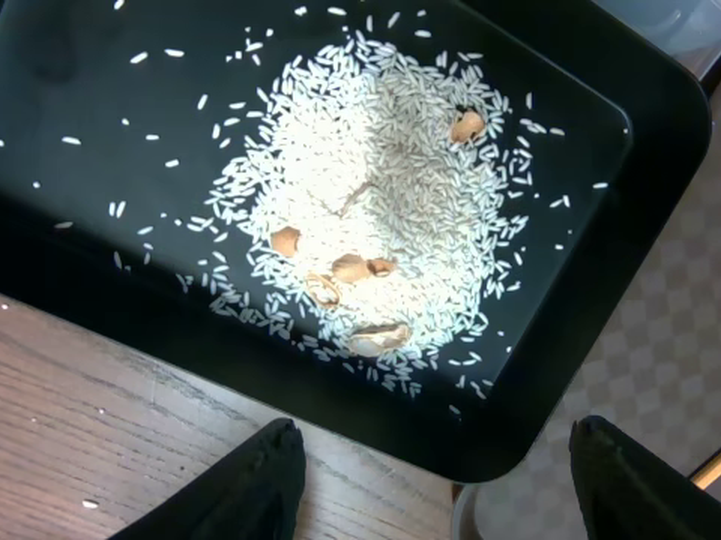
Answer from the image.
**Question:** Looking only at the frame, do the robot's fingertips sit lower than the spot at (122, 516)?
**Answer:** No.

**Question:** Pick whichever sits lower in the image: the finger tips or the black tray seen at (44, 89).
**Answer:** The finger tips are lower in the image.

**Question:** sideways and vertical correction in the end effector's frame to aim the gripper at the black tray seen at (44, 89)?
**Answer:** The in-plane displacement from the gripper axis to the black tray seen at (44, 89) amounts to 151 millimeters left and 53 millimeters up.

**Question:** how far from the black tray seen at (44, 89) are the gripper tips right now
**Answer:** The separation between the fingertips and the black tray seen at (44, 89) measures 205 millimeters.

